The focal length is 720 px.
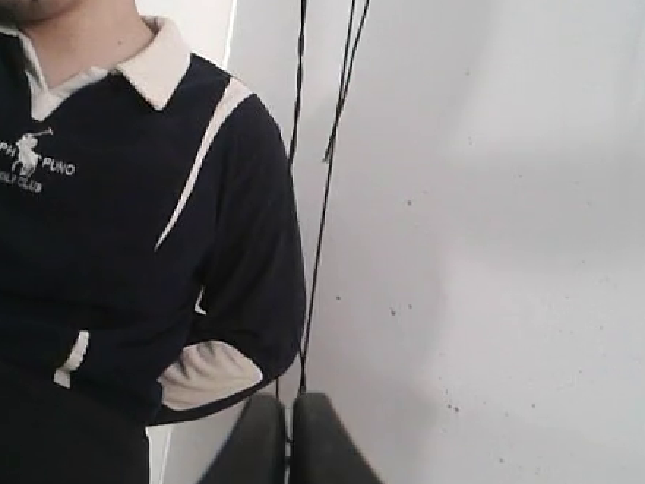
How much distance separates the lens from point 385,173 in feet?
3.234

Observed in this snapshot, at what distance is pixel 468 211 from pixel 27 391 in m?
0.533

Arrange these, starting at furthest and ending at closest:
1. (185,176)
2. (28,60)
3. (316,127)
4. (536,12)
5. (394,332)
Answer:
(316,127)
(394,332)
(536,12)
(185,176)
(28,60)

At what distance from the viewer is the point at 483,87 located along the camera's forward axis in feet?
2.899

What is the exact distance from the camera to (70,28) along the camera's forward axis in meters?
0.624

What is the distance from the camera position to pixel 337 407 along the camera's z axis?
39.52 inches

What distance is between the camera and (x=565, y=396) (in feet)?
2.539

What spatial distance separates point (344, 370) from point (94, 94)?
51.7cm

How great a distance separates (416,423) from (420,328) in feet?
0.388

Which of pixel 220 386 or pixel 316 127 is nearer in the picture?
pixel 220 386

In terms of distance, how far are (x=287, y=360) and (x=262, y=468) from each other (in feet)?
2.763

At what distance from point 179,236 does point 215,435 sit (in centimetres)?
56.0

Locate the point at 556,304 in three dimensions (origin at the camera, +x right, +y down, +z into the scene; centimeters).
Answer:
(25.3, 6.8, 79.3)

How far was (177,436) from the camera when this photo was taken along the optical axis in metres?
1.271

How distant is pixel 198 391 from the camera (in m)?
0.907

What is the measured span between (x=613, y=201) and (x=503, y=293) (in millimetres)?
158

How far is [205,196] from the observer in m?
0.759

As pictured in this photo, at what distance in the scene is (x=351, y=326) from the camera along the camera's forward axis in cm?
100.4

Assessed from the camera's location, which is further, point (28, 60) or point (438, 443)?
point (438, 443)

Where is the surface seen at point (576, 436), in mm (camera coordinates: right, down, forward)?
(264, 202, 760)

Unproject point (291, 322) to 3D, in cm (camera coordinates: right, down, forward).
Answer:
(-3.9, 10.1, 90.0)

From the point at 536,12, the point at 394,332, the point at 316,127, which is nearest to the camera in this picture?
the point at 536,12
